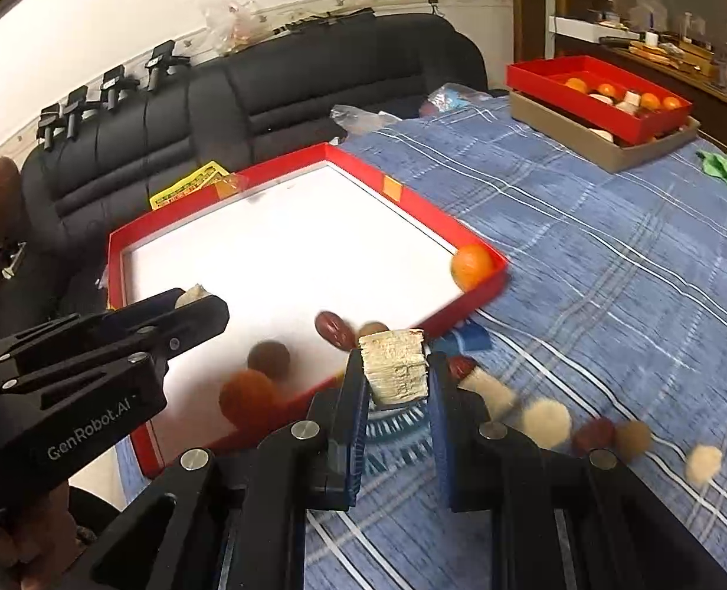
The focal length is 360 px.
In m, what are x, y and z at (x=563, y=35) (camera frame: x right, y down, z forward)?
(0.597, -0.796, 0.769)

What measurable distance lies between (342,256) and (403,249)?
4.9cm

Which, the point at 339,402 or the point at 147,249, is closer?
the point at 339,402

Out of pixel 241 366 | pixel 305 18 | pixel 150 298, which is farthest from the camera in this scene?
pixel 305 18

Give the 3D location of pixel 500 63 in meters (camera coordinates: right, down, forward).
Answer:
(0.593, -1.033, 1.290)

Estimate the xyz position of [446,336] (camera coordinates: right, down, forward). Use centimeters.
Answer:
(5.2, 2.7, 22.3)

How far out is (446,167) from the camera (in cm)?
37.7

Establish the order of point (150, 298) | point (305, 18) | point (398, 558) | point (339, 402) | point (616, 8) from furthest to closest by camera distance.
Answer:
point (305, 18)
point (616, 8)
point (150, 298)
point (398, 558)
point (339, 402)

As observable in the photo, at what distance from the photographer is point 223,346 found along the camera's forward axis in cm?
23.2

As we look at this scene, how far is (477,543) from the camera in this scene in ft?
0.455

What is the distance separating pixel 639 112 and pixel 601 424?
438mm

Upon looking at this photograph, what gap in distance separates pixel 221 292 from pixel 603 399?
0.274m

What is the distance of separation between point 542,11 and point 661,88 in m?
0.980

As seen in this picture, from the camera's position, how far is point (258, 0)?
948 mm

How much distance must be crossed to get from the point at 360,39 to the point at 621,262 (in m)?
1.152

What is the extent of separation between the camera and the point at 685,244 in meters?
0.240

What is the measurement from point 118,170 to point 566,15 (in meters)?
1.562

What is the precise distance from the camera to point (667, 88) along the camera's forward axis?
0.523 meters

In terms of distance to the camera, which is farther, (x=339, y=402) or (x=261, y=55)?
(x=261, y=55)

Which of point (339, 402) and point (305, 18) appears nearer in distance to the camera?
point (339, 402)

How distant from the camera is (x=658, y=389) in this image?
15.7cm

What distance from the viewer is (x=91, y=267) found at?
99.8cm

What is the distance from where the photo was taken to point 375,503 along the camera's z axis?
0.163 meters
